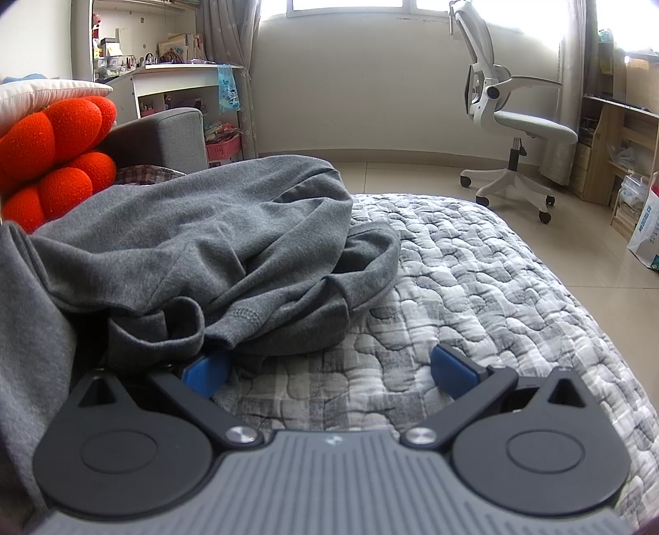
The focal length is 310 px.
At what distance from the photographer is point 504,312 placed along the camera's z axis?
16.9 cm

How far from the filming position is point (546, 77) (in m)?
1.357

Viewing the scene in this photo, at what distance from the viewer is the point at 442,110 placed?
1722mm

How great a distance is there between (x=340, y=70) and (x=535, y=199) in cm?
140.6

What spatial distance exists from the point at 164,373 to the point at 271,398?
59 millimetres

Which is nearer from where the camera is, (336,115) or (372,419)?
(372,419)

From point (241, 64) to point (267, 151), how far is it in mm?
667

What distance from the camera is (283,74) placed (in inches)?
66.96

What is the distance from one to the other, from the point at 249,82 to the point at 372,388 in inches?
82.42

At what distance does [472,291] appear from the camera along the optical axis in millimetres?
185

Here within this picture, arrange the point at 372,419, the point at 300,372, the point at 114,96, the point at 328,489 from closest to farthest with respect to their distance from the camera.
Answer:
the point at 328,489 → the point at 372,419 → the point at 300,372 → the point at 114,96

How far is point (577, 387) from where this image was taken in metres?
0.063

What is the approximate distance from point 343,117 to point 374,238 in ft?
6.375

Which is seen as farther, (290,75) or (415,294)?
(290,75)

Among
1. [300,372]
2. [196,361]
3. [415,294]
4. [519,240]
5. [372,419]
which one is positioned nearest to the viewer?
[196,361]

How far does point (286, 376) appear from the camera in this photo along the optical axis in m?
0.139

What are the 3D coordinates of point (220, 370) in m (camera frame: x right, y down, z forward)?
(-0.045, 0.040, 0.113)

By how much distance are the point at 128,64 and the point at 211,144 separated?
0.766 metres

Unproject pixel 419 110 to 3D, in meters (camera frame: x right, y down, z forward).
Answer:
(0.582, -1.070, 1.749)

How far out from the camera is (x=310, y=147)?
1.985m

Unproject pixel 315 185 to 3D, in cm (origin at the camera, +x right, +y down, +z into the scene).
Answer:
(-1.1, -6.3, 21.6)

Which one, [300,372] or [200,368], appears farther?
[300,372]

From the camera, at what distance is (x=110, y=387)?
6.6 cm
